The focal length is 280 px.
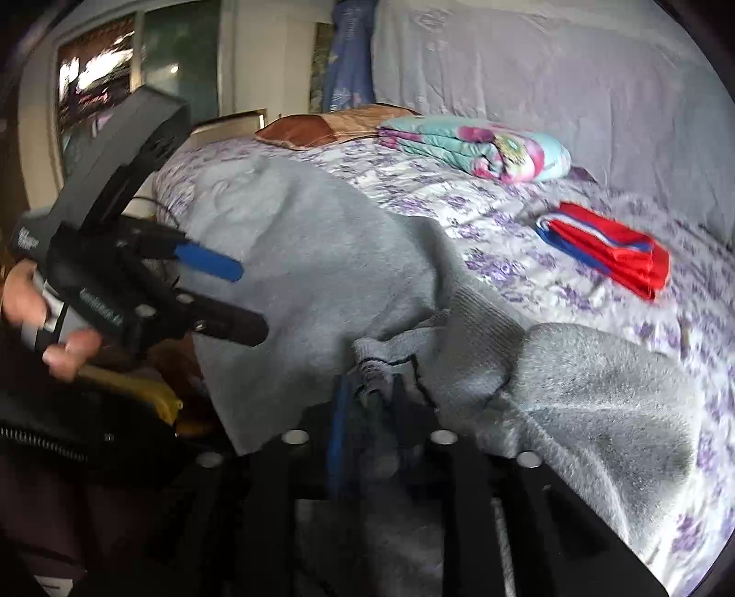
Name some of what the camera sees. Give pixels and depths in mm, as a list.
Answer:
- ribbed cuff (483, 322): 117 mm
- pants (321, 256): 216 mm

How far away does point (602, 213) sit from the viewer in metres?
0.485

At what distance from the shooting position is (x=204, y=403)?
31.1 cm

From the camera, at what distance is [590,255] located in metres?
0.295

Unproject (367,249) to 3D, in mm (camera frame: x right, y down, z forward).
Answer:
(-1, -49, 218)

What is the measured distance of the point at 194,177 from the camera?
1.510 feet

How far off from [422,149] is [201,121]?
144.3 centimetres

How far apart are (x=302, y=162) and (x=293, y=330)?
20.1 centimetres

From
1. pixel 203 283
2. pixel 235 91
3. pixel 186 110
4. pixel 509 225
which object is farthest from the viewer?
pixel 235 91

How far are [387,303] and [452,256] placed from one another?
6.2cm

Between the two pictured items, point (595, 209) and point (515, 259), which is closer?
point (515, 259)

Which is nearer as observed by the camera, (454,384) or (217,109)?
(454,384)

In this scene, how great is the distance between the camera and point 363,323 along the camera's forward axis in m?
0.173

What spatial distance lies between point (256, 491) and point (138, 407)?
0.289 meters

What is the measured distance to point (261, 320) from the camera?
0.135 meters

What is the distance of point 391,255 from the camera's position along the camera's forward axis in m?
0.215

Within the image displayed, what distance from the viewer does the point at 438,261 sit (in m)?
0.205

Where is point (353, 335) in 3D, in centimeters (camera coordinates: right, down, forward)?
(-0.9, 1.4, 16.7)
